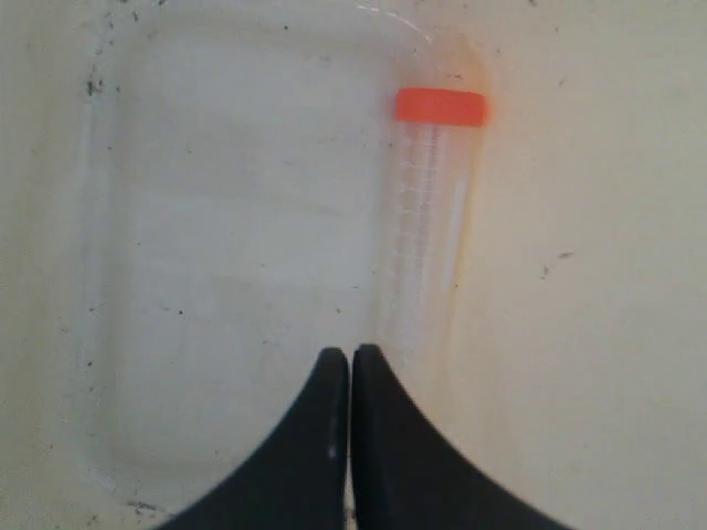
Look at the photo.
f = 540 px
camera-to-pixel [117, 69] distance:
19.8 centimeters
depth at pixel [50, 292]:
20.6 centimeters
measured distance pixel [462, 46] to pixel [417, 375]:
13.9 centimeters
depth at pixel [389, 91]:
22.1 centimeters
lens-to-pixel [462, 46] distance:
21.7 centimeters
